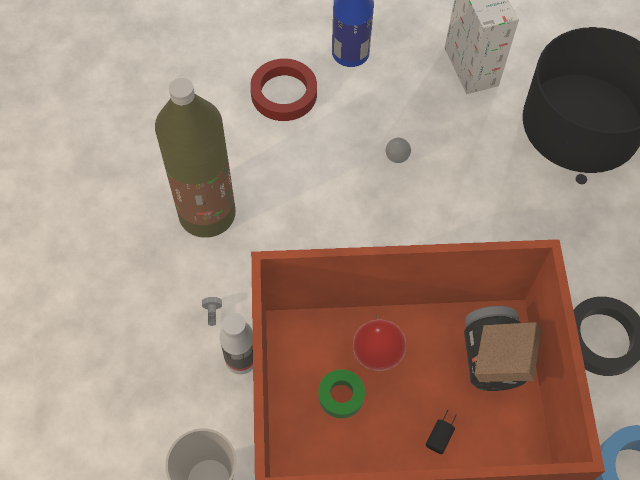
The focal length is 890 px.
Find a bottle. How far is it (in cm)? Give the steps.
Location: (196, 161)
Edge pixels: (164, 165), (226, 149)
Apparent span = sqrt((226 - 164)**2 + (165 - 149)**2) = 64 px
Real span ~ 8.4 cm
Depth = focal length * real span / apparent span = 890 * 8.4 / 64 = 116.8 cm
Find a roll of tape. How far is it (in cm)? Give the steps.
Location: (283, 70)
Edge pixels: (251, 90), (316, 90)
Apparent span = 316 - 251 = 65 px
Real span ~ 10.5 cm
Depth = focal length * real span / apparent span = 890 * 10.5 / 65 = 143.8 cm
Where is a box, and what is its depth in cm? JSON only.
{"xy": [480, 41], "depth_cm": 135.8}
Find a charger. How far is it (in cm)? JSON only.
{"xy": [440, 436], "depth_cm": 119.1}
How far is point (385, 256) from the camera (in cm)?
115.3
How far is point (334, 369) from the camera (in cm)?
125.0
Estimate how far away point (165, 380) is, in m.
1.243
